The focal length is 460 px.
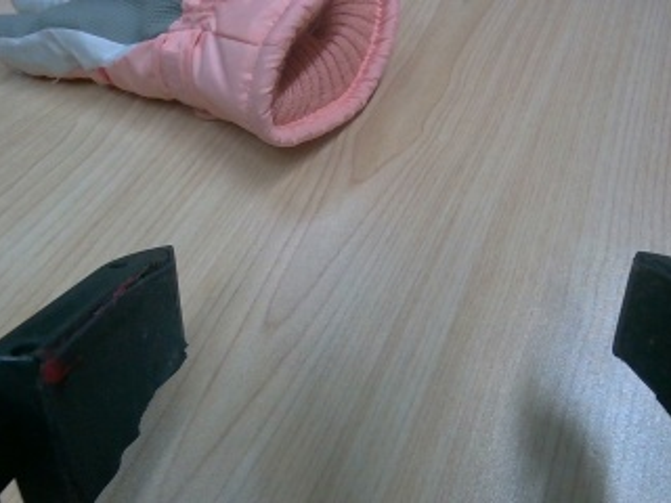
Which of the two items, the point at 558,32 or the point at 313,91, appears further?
the point at 558,32

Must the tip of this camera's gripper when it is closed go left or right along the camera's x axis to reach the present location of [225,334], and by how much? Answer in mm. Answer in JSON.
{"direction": "left", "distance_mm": 46}

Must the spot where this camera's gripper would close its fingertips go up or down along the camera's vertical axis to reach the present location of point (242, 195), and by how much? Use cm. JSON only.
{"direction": "up", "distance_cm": 2.7}

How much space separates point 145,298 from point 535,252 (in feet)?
0.350

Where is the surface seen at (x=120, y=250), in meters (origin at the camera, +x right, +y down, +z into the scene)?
(-0.072, 0.000, 0.156)

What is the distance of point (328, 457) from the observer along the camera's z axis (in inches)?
4.29

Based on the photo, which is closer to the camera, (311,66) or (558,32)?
(311,66)

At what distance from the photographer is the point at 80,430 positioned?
66 mm

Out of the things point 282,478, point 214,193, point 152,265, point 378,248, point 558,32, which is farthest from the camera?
point 558,32

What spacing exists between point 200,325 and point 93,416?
0.066 meters

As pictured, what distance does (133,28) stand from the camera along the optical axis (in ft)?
0.610

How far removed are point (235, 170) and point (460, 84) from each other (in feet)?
0.316

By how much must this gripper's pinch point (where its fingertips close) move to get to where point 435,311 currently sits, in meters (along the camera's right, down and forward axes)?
(0.013, 0.009, 0.014)

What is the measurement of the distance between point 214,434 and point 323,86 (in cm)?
12.5

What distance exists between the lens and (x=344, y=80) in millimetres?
176

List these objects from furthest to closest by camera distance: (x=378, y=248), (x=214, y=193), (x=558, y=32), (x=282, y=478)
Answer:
(x=558, y=32) → (x=214, y=193) → (x=378, y=248) → (x=282, y=478)

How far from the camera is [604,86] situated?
0.171m

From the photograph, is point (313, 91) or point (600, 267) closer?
point (600, 267)

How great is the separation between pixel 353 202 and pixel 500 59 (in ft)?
0.319

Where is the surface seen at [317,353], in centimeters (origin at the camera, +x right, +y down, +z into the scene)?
(-0.5, 2.8, 12.5)

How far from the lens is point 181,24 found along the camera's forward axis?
16.7 cm

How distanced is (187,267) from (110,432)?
80 millimetres

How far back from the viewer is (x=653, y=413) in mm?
103

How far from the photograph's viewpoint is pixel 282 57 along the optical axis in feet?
0.479

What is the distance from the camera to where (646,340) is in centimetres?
7.8

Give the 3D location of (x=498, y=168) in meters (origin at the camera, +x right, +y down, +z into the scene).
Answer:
(0.056, -0.029, 0.154)

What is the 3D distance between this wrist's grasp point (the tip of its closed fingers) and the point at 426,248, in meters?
0.031
